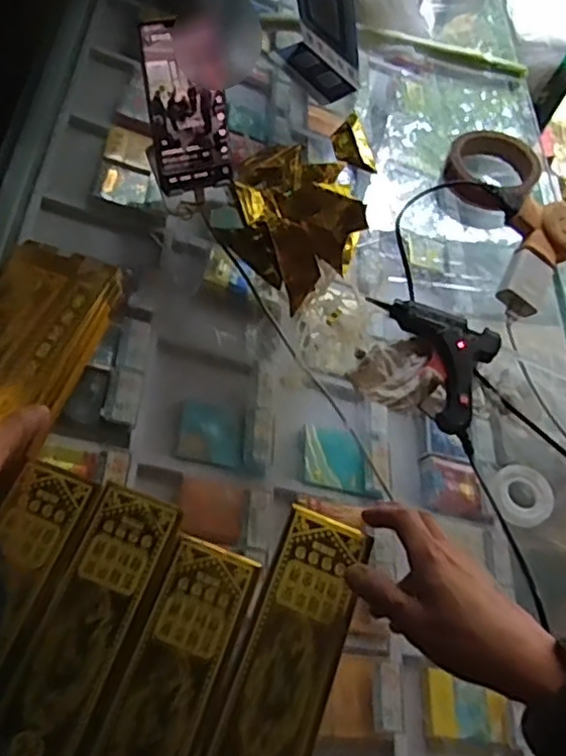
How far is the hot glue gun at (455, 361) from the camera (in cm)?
60.4
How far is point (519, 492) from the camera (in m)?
0.549
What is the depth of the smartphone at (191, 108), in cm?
64.0
